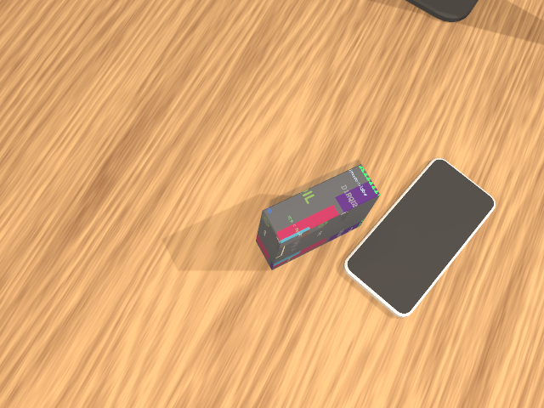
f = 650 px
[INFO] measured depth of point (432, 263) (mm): 561
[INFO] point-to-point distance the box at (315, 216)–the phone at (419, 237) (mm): 122
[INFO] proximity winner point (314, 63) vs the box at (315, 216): box at (315, 216)
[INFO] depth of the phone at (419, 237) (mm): 568
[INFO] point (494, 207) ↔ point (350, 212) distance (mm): 157
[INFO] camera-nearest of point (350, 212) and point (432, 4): point (350, 212)
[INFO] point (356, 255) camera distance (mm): 557
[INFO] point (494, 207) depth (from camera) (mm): 587
